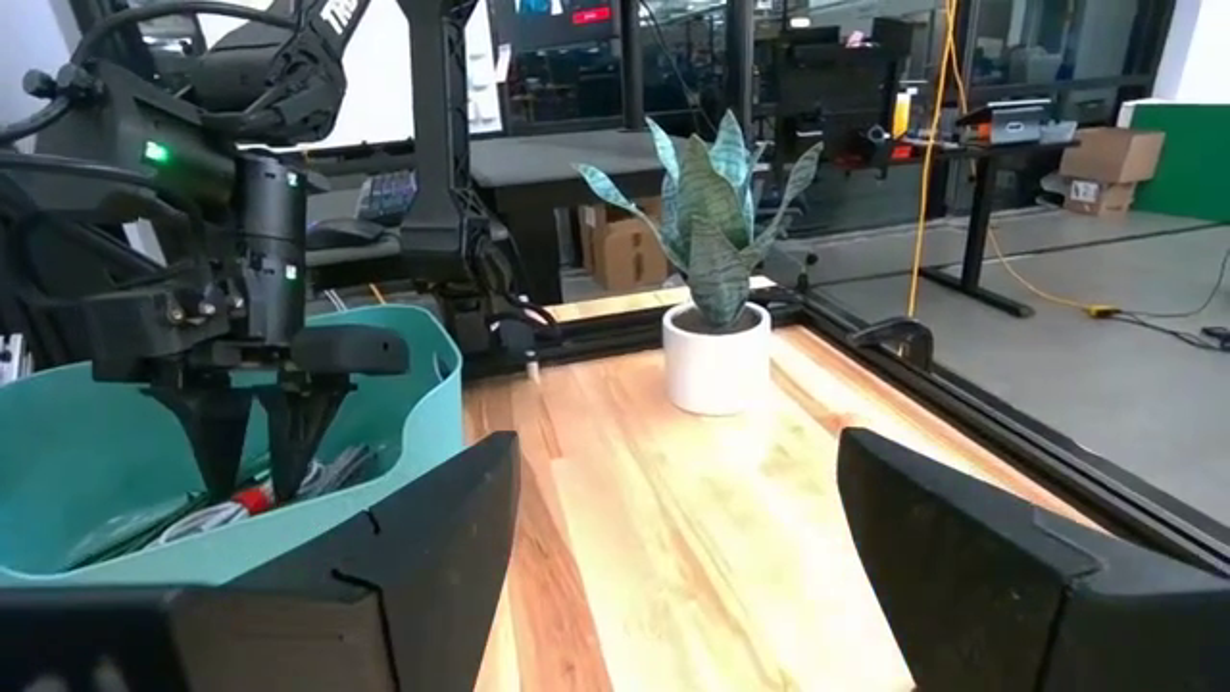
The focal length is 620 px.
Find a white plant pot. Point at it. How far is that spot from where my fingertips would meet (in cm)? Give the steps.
Where the fingertips would meet: at (687, 449), depth ≈ 10.9 cm
White plant pot: at (719, 371), depth ≈ 52.1 cm
Forward = object depth − fingertip depth = 52.1 − 10.9 = 41.2 cm
Right of the fingertips ≈ 6.7 cm
Down from the fingertips ≈ 0.5 cm
Total distance = √(forward² + right² + down²) = √(41.2² + 6.7² + 0.5²) = 41.7 cm
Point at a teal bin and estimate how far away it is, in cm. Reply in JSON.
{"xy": [97, 464], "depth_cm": 41.1}
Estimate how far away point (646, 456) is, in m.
0.49
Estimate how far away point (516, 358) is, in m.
0.63
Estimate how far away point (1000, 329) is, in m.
2.65
